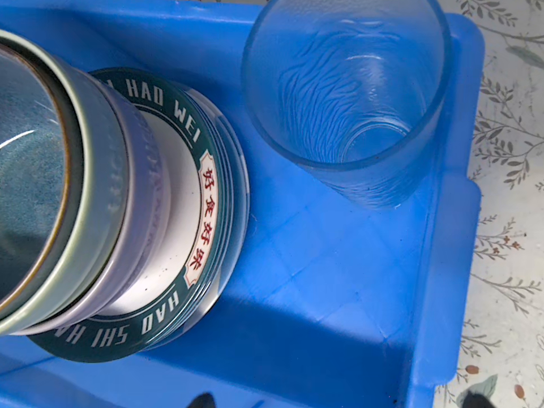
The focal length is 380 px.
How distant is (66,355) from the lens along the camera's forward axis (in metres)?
0.30

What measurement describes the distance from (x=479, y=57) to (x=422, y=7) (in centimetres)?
5.0

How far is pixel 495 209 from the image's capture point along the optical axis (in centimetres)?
24.2

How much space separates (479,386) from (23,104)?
334 mm

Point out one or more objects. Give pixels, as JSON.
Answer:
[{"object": "blue tumbler", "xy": [348, 73]}]

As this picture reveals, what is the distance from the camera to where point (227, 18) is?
0.742 ft

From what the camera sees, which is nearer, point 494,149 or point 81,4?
point 494,149

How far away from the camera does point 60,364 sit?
0.29 m

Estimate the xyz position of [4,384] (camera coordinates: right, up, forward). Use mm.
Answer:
(-154, -101, 262)

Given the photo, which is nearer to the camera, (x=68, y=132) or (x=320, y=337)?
(x=68, y=132)

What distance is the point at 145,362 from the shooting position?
1.037 feet

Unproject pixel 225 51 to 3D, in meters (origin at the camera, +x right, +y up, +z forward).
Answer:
(-0.028, 0.095, 0.262)

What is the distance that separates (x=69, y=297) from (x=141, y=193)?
6.2 cm

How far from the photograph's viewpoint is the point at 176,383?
0.29 meters

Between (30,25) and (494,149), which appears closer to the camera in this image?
(494,149)

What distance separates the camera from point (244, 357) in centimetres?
29.5

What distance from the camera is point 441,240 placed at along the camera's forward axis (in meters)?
0.17

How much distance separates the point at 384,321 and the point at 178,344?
161 millimetres
